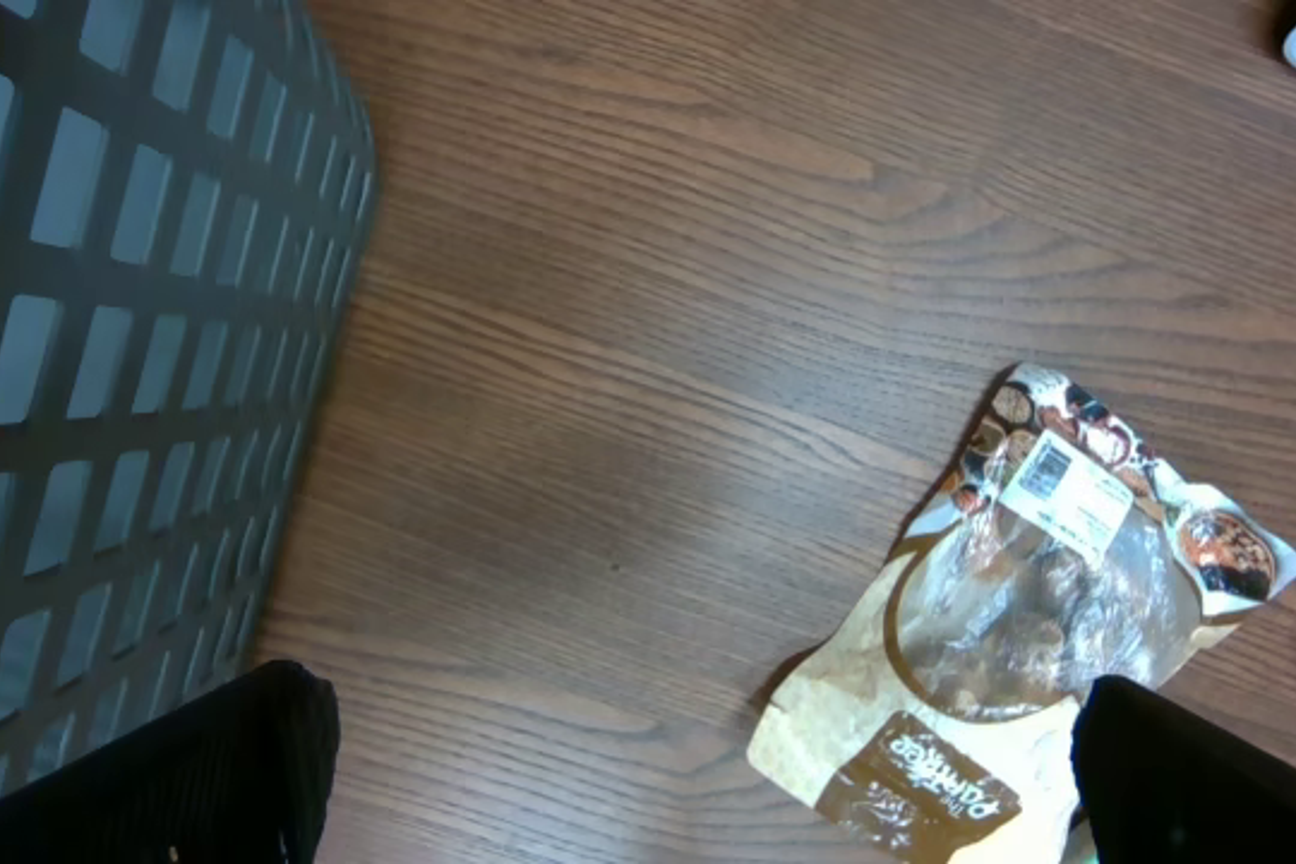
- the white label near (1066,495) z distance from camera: 0.35 meters
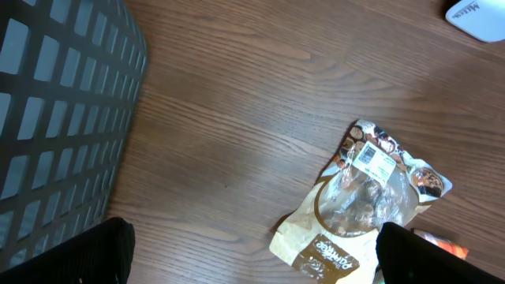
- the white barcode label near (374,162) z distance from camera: 0.35 meters
